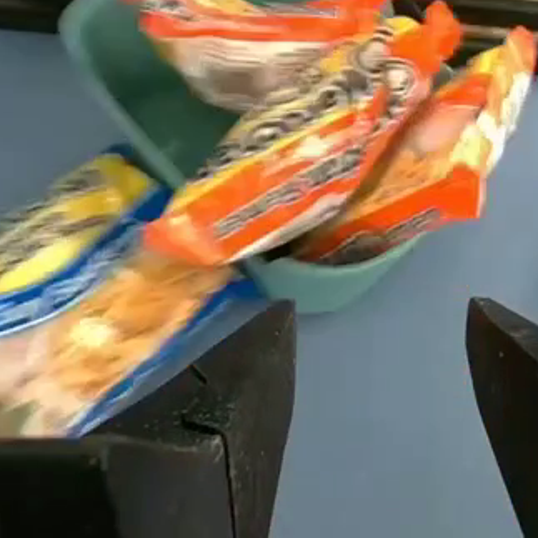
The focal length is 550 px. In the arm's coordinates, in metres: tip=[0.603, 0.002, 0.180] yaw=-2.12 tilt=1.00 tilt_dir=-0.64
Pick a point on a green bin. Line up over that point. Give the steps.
Green bin: pixel (172, 97)
Spot straight below the gripper: (314, 497)
Gap right in the image: about -0.099 m
Gap up in the image: about 0.219 m
Image right, in the arm's axes = (cos(yaw), sin(yaw)) = (cos(-2.12), sin(-2.12)) = (-0.522, -0.853)
Image up, in the arm's axes = (-sin(yaw), cos(yaw)) = (0.853, -0.522)
Move = gap right * image right + gap up * image up = -0.099 * (-0.522, -0.853) + 0.219 * (0.853, -0.522) = (0.238, -0.030) m
New position = tip + move = (0.603, 0.002) + (0.238, -0.030) = (0.841, -0.028) m
Length of the move = sqrt(0.238^2 + (-0.030)^2) = 0.240 m
Lined up already (within 0.02 m)? 0.240 >= 0.02, so no
